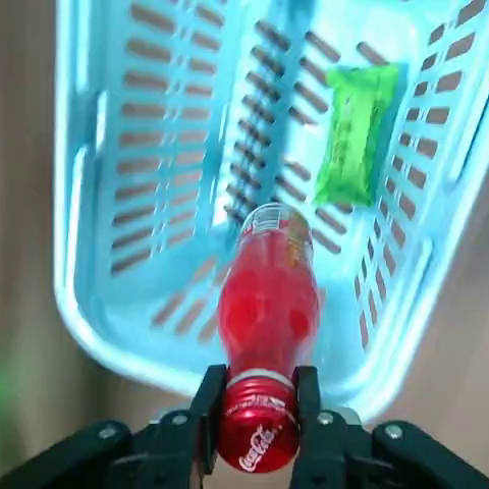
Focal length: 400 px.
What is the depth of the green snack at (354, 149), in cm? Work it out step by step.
True size: about 11.7 cm
Edge pixels: (349, 203), (363, 68)
Size in pixels = sqrt((363 - 349)^2 + (203 - 68)^2) = 136 px
Distance from the camera = focal length * true size / size in pixels = 400 * 11.7 / 136 = 34.4 cm
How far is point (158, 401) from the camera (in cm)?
51.7
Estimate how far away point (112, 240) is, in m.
0.282
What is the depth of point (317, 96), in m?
0.364
